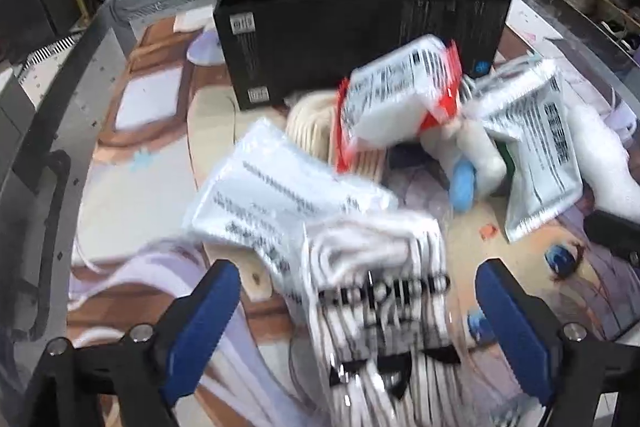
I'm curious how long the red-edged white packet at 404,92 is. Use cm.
6.3 centimetres
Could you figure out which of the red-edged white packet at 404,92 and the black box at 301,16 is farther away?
the black box
